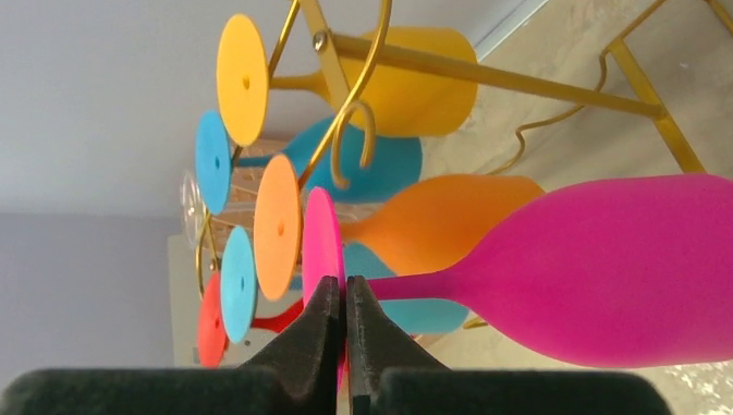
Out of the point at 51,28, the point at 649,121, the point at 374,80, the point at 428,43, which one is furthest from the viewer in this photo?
the point at 51,28

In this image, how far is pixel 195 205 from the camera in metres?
0.382

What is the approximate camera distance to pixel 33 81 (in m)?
0.527

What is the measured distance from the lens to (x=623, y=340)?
164 millimetres

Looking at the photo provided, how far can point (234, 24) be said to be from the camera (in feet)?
0.924

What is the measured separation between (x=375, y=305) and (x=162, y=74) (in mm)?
535

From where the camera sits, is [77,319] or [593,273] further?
[77,319]

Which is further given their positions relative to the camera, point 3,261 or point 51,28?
point 3,261

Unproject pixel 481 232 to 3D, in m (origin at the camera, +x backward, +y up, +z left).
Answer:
(-0.269, -0.014, -0.065)

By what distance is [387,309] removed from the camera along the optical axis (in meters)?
0.331

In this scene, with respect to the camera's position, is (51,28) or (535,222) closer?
(535,222)

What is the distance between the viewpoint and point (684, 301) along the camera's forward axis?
16.3cm

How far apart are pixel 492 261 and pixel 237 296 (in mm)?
191

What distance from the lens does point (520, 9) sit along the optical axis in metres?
0.551

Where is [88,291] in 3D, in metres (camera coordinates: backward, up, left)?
(-0.853, -0.157, 0.520)

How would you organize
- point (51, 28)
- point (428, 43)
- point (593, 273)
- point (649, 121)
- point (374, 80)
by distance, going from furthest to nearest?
1. point (51, 28)
2. point (649, 121)
3. point (428, 43)
4. point (374, 80)
5. point (593, 273)

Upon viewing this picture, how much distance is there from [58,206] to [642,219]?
936 millimetres

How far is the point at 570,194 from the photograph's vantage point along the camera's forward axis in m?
0.178

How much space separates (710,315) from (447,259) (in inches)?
4.95

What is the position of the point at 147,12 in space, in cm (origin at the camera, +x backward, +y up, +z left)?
(-46.6, 19.2, 21.6)

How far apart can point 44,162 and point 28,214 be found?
0.228 metres

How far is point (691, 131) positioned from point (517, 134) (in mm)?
173

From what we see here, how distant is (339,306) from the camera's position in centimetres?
11.5
